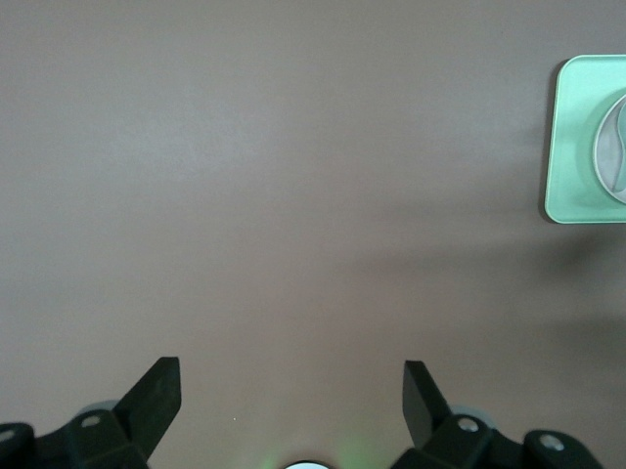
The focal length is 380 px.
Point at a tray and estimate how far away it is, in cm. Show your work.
Location: (592, 80)
Edge pixels: (585, 56), (585, 222)
Span in pixels = 222 − 56 = 166 px
True span ≈ 26.7 cm
Distance from the camera = focal length × true span ÷ span in pixels = 380 × 26.7 ÷ 166 = 61.1 cm
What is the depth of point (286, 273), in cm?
64.8
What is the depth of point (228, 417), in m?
0.69
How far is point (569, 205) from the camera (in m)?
0.63
